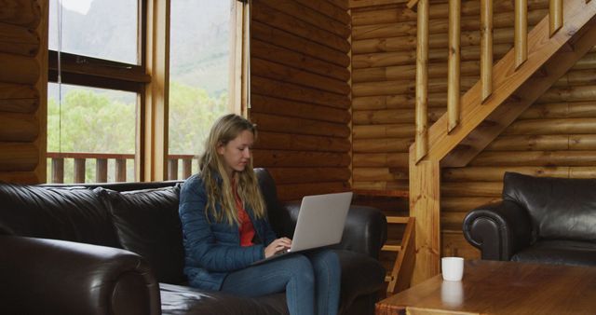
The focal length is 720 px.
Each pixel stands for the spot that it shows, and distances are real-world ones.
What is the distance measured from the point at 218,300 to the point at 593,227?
292 cm

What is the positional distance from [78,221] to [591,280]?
2.05m

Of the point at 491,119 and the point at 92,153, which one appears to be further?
the point at 491,119

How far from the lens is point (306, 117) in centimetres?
602

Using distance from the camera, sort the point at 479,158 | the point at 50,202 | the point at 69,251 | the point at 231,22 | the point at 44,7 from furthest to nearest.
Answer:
the point at 479,158, the point at 231,22, the point at 44,7, the point at 50,202, the point at 69,251

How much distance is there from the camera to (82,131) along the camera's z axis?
12.5ft

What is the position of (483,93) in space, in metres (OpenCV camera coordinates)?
(1.30, -0.45, 5.08)

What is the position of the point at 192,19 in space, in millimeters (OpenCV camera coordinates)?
(-684, -895, 4688)

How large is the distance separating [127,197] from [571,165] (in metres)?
4.27

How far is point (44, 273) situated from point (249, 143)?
4.25 ft

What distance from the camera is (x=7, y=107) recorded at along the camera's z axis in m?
3.23

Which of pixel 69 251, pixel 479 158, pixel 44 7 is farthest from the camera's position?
pixel 479 158

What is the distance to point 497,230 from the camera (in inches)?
169

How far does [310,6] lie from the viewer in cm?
606

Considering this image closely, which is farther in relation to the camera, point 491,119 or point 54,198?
point 491,119

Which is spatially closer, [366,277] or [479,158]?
[366,277]

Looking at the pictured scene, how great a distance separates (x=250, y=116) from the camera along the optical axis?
5.17 metres

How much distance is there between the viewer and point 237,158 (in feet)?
10.6

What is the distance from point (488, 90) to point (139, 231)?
2955mm

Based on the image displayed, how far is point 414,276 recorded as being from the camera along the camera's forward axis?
5.40 m

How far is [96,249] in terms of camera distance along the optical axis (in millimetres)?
2154

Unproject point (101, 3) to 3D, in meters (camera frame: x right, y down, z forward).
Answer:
(-1.07, -0.84, 3.96)

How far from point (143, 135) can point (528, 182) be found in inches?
101
